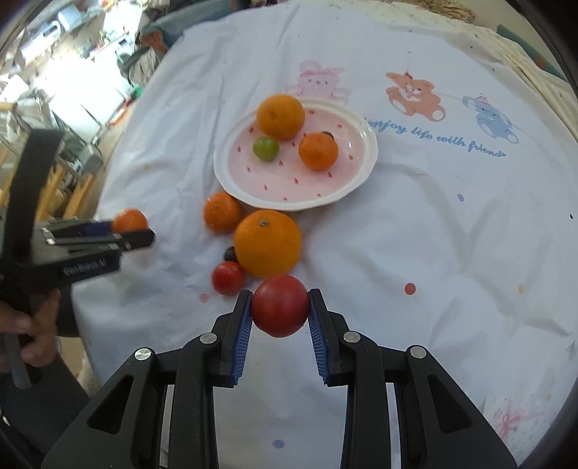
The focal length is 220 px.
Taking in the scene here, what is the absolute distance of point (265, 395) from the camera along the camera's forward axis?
15.4cm

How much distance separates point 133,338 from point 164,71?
0.520m

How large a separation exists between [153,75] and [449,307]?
0.648 meters

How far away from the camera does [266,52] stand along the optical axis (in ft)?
1.180

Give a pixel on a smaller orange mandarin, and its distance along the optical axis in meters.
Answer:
(318, 150), 0.226 meters

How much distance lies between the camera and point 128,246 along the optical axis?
0.156 m

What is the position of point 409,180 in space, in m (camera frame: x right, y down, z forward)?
(0.145, -0.067, 0.213)

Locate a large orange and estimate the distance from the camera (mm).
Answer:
[281,116], 241 mm

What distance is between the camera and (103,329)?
190 mm

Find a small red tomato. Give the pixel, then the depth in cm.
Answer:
(228,278), 19.4 cm

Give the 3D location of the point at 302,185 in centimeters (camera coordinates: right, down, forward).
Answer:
(2.5, -6.1, 24.6)

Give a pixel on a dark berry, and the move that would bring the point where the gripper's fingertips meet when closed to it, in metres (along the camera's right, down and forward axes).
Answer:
[230, 254], offset (-0.050, -0.022, 0.088)

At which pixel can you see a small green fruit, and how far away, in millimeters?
[266,148], 254 millimeters

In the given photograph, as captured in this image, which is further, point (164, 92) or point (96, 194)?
point (96, 194)

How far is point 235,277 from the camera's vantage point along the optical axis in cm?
19.4

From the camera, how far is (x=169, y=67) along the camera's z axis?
341mm

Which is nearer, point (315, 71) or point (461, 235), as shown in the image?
point (461, 235)

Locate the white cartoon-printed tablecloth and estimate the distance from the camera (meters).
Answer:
[434, 235], 0.185 meters

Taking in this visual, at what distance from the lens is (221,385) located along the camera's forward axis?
0.062 meters

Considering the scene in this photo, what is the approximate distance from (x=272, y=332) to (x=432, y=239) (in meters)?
0.180

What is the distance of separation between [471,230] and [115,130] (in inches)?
98.72

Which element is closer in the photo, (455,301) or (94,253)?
(94,253)

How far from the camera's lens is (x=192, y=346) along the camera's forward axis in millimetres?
69
